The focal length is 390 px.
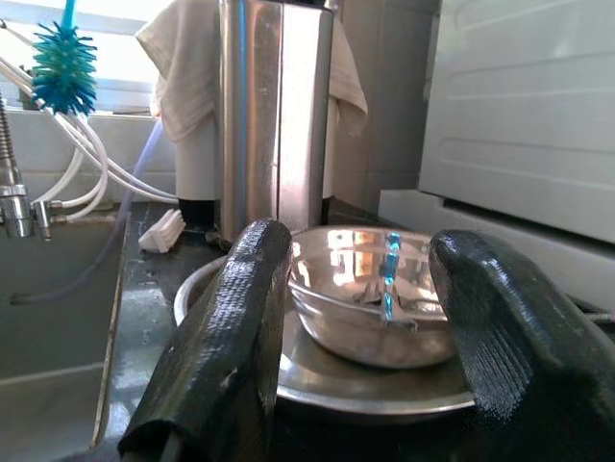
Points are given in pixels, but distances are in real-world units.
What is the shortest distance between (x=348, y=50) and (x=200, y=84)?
0.185 metres

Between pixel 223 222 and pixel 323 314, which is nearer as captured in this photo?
pixel 323 314

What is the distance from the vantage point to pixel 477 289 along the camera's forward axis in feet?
0.241

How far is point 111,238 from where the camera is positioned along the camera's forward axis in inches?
19.53

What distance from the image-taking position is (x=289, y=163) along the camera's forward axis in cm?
36.8

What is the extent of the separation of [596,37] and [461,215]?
21.8 centimetres

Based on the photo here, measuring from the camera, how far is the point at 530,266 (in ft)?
0.228

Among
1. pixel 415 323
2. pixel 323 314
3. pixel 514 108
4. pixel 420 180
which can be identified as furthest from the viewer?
pixel 420 180

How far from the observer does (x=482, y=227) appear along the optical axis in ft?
1.479

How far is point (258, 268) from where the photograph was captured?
0.070 metres

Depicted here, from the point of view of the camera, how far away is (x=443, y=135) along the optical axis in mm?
508

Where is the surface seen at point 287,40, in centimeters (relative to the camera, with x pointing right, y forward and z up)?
(-1.6, 34.4, 16.7)

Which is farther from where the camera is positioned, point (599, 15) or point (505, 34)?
point (505, 34)

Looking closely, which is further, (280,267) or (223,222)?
(223,222)

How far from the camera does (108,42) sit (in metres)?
0.514

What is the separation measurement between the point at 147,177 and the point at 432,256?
20.07 inches

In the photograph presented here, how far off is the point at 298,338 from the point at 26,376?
468mm

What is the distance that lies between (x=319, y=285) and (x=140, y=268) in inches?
6.59

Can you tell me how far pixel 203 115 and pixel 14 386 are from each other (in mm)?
423

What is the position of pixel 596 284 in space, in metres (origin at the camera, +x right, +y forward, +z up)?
(0.263, 0.343, -0.052)

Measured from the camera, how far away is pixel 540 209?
0.393m

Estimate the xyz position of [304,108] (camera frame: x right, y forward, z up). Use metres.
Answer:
(-0.002, 0.361, 0.111)

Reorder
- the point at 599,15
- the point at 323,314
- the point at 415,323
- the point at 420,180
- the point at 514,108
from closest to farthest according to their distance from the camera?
the point at 415,323
the point at 323,314
the point at 599,15
the point at 514,108
the point at 420,180
